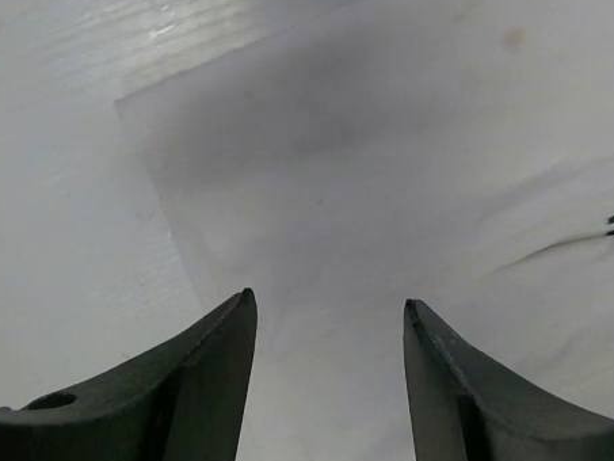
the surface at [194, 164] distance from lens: 22 cm
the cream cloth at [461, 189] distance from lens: 23 cm
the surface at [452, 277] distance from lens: 24 cm
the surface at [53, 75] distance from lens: 20 cm
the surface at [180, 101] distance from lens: 21 cm
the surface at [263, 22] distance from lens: 20 cm
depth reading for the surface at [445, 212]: 23 cm
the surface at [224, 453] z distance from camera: 12 cm
